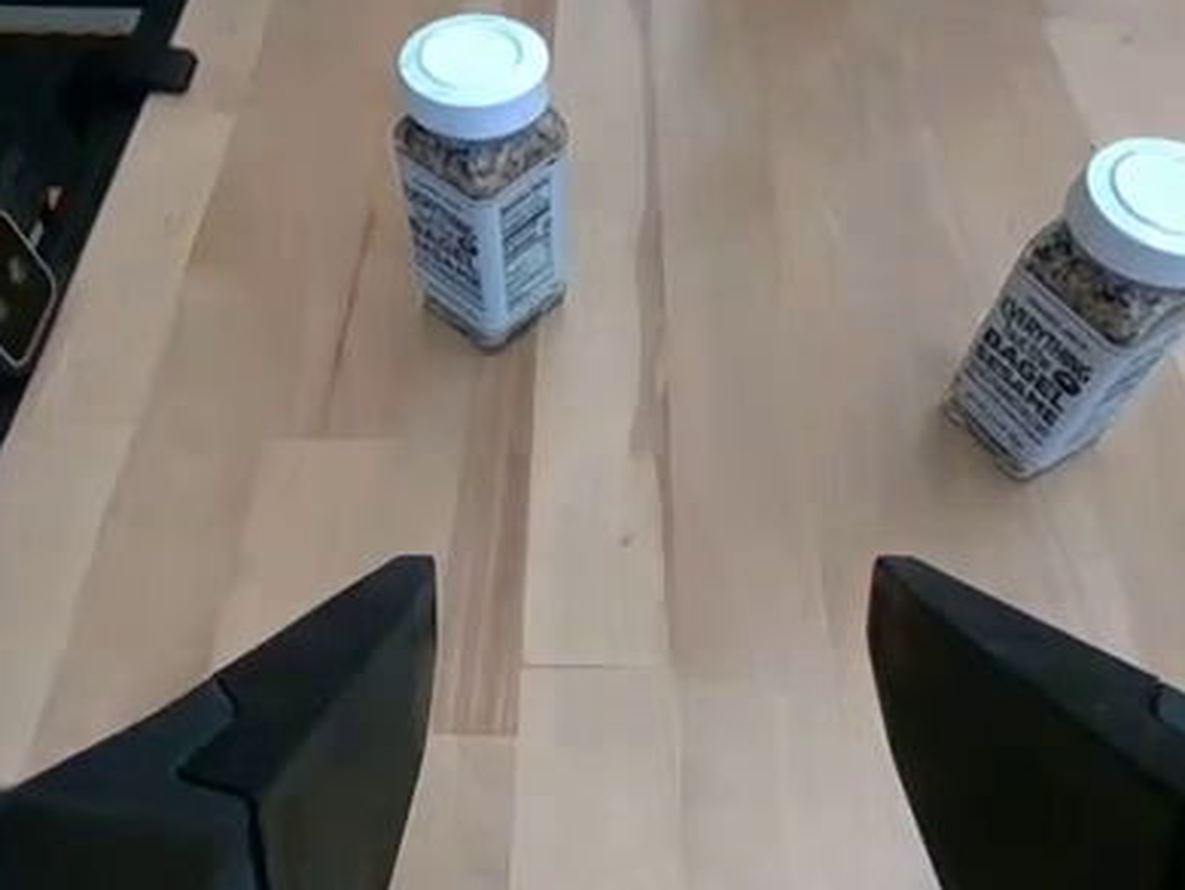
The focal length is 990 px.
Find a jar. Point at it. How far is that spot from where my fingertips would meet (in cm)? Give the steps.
Where the fingertips would meet: pixel (651, 590), depth ~ 10.9 cm
Jar: pixel (1125, 266), depth ~ 25.6 cm
Forward = object depth - fingertip depth = 25.6 - 10.9 = 14.7 cm
Right of the fingertips ~ 13.8 cm
Down from the fingertips ~ -5.9 cm
Straight-line distance = sqrt(forward**2 + right**2 + down**2) = sqrt(14.7**2 + 13.8**2 + (-5.9)**2) = 21.0 cm
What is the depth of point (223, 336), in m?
0.367
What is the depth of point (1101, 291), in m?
0.268
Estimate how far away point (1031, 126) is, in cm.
43.0
